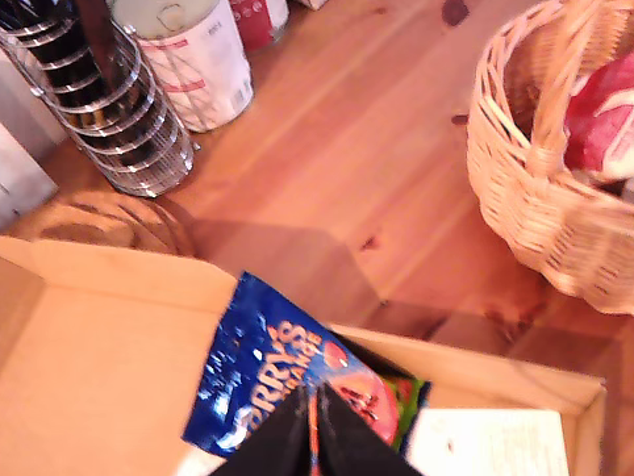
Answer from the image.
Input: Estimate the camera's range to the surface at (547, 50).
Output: 457 mm
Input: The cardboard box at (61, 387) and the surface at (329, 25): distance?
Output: 439 mm
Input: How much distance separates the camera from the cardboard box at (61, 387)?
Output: 416 mm
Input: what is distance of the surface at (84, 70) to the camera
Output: 487 mm
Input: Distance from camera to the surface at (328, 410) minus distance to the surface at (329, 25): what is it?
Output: -520 mm
